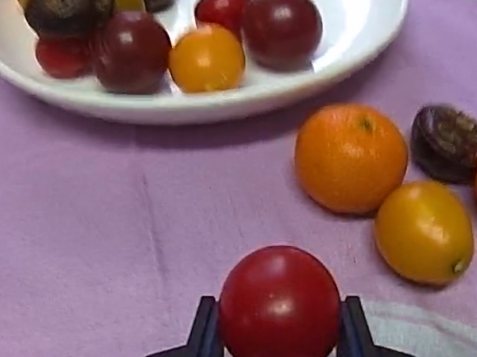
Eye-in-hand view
- Which object would measure longer with a ruler, the yellow fruit near [423, 232] or the red tomato near [279, 310]?
- the yellow fruit
- Is the yellow fruit near [423, 232] at a larger or smaller distance from the camera than the red tomato near [279, 310]? Say farther or closer.
- farther
- Looking at this image, is the yellow fruit near [423, 232] placed to the right or the left of the red tomato near [279, 310]?
- right
- Which vertical direction in the frame gets the red tomato near [279, 310] over to the yellow fruit near [423, 232]?
- up
